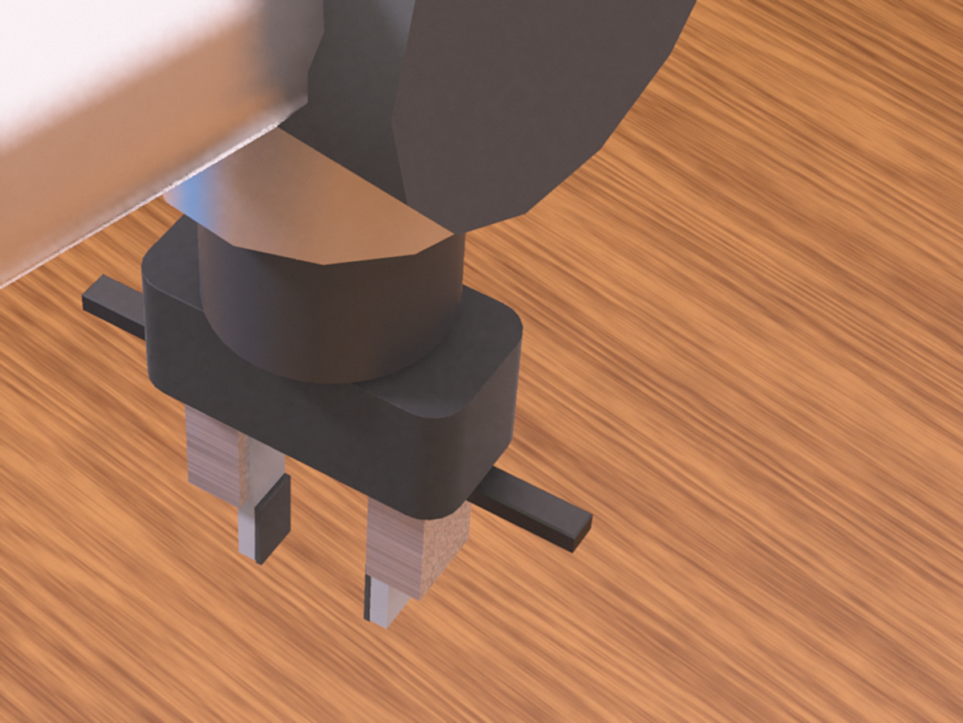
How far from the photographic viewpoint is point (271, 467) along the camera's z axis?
0.618 m

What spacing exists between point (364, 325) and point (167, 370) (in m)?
0.068

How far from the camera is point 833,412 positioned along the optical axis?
1953 mm

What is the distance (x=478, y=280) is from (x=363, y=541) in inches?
10.81

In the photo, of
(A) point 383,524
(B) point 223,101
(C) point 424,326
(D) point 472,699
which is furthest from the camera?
(D) point 472,699

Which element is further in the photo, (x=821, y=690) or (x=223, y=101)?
(x=821, y=690)

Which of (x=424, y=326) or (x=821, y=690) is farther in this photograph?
(x=821, y=690)

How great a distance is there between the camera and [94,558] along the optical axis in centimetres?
182.1

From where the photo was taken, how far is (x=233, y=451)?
599 millimetres

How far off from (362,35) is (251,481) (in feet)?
0.699

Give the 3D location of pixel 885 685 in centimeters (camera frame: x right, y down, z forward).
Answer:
(27.6, 22.2, 178.5)

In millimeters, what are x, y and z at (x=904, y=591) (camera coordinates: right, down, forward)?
(298, 162, 1841)

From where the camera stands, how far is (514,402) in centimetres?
57.0

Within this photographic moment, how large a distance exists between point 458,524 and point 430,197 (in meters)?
0.167

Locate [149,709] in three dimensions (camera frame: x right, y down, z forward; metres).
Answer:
(-0.221, 0.232, 1.738)

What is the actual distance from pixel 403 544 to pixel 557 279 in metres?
1.451

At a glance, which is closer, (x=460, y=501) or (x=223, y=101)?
(x=223, y=101)

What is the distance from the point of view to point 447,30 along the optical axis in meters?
0.422

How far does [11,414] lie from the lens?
1.907m

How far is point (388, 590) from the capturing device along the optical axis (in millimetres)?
611

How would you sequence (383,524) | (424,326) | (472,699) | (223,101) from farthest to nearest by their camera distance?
(472,699) > (383,524) > (424,326) > (223,101)

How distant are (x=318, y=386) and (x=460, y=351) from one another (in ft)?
0.101

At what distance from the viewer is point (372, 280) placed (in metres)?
0.519
